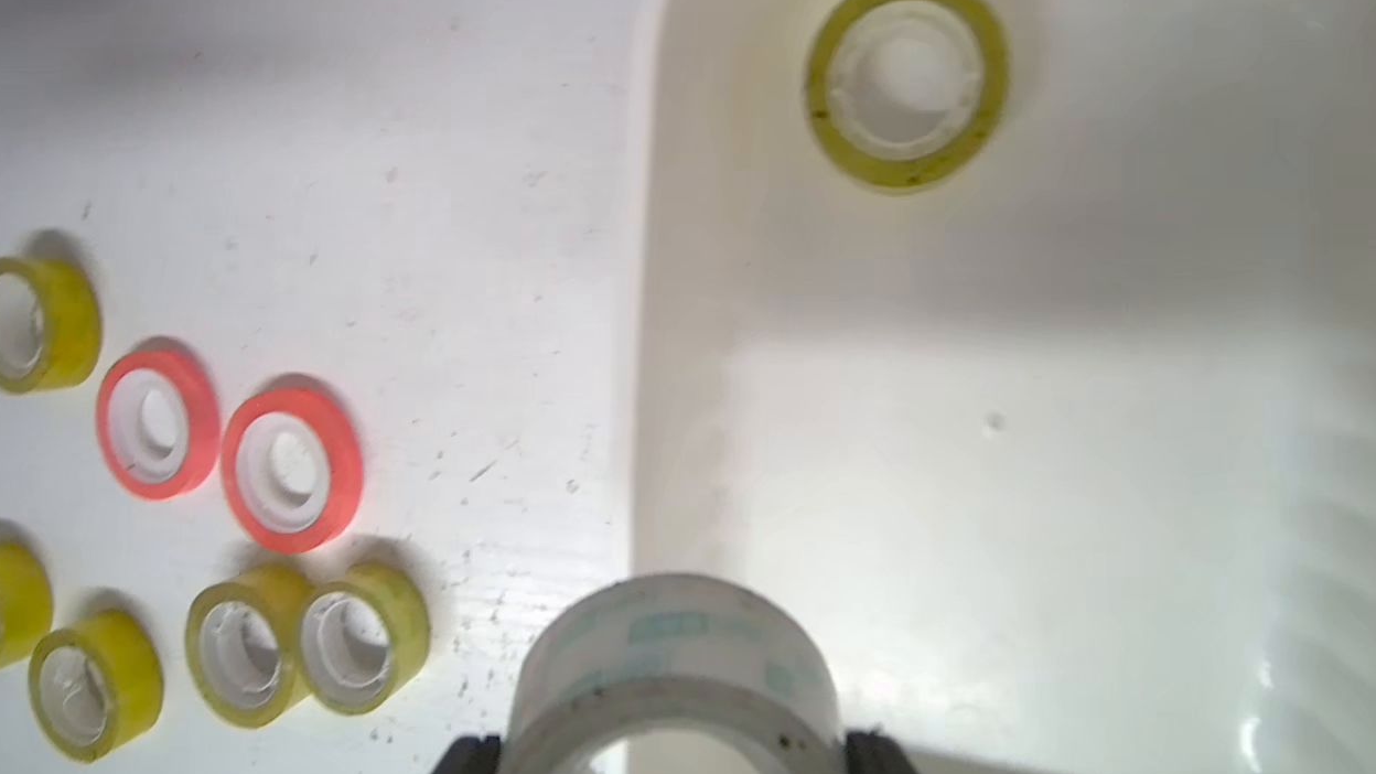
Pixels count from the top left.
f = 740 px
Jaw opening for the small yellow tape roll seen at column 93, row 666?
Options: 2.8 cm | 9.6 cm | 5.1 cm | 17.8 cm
5.1 cm
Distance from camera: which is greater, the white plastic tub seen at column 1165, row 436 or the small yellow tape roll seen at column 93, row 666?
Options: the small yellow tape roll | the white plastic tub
the small yellow tape roll
